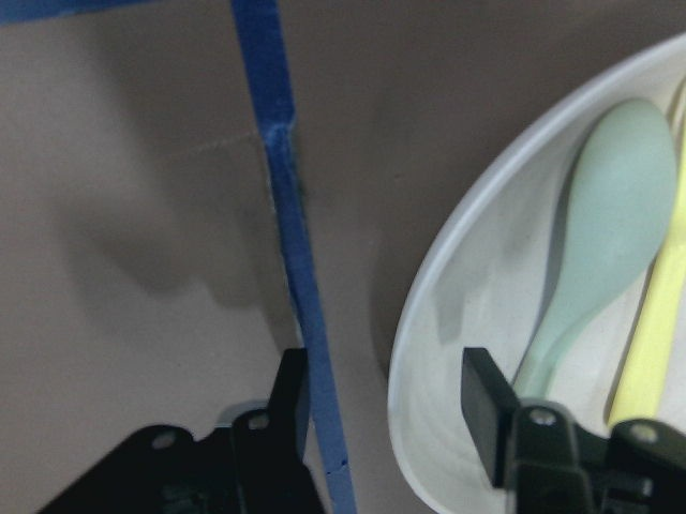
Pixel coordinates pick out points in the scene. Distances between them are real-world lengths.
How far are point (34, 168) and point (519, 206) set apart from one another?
0.425ft

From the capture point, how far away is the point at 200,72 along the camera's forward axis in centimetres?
11.5

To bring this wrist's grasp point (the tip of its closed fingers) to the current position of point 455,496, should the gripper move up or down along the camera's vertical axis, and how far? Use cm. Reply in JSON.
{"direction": "down", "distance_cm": 5.1}

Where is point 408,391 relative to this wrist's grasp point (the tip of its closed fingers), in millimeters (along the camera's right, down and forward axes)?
(8, 7, 8)

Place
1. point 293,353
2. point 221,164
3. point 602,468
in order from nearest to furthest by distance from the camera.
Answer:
point 602,468 < point 221,164 < point 293,353

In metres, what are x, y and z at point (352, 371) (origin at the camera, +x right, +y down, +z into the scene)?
(0.000, 0.040, 0.174)

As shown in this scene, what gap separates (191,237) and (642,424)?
11.5 centimetres

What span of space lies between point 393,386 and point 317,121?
0.08m

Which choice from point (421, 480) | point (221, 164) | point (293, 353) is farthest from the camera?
point (421, 480)

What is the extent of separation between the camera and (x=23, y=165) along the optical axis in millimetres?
114

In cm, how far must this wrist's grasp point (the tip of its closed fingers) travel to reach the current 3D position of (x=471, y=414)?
3.0

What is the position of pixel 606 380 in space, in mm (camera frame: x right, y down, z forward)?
(101, 50, 198)

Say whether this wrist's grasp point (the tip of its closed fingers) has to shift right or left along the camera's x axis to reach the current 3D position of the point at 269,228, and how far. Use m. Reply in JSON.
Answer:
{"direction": "left", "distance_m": 0.034}

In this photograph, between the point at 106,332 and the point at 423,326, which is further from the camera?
the point at 423,326

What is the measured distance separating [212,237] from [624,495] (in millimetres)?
111

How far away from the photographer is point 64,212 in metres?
0.12

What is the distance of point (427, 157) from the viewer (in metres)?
0.14

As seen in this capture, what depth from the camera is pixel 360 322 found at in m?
0.16

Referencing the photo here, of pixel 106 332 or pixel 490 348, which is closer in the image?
pixel 106 332

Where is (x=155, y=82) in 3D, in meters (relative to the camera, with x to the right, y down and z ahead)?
(-0.044, -0.039, 0.114)

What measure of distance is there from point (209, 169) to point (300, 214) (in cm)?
2.7

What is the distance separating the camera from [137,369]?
0.15m

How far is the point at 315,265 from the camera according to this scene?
0.489 feet

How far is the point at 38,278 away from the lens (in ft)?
0.42

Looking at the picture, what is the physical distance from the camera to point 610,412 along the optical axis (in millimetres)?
209

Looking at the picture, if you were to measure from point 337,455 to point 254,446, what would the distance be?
0.10 m
